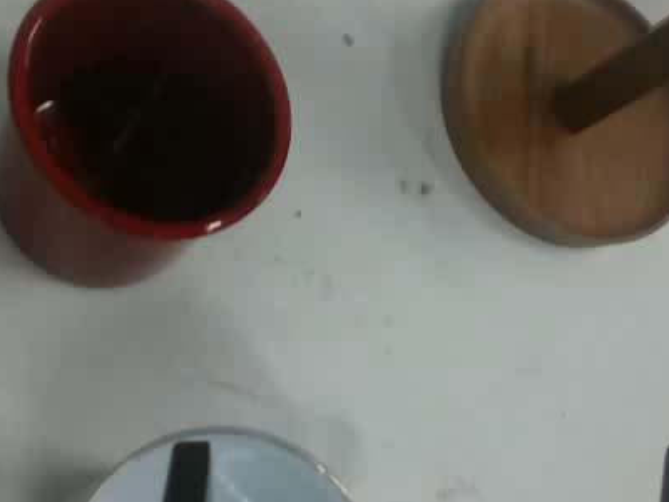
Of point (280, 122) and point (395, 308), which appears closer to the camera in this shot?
point (280, 122)

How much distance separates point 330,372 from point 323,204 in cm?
7.9

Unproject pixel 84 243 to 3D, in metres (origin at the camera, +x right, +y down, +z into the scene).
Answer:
(-0.085, -0.003, 0.341)

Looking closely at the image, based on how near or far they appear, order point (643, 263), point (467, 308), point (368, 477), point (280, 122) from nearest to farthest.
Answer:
point (280, 122) → point (368, 477) → point (467, 308) → point (643, 263)

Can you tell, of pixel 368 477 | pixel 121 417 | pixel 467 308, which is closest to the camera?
pixel 121 417

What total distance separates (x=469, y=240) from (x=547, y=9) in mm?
137

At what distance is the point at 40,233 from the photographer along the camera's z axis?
1.165ft

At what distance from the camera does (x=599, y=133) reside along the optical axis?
54.7 cm

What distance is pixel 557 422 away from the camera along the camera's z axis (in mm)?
499

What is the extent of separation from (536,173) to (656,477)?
0.162 metres

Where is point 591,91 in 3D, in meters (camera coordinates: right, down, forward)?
(0.125, -0.078, 0.513)

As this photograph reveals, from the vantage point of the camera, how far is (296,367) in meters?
0.443

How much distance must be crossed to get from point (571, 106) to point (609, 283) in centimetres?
9.4

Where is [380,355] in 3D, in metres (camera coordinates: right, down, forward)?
(0.021, 0.048, 0.465)

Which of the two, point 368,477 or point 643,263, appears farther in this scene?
point 643,263

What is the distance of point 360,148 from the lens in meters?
0.491

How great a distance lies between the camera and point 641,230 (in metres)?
0.534

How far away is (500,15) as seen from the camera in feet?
1.743

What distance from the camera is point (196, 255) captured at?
43.4 cm

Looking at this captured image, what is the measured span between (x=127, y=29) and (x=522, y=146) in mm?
230

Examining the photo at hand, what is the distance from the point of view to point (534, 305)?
514 millimetres

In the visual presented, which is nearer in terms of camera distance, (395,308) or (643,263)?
(395,308)

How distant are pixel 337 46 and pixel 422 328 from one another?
145 mm
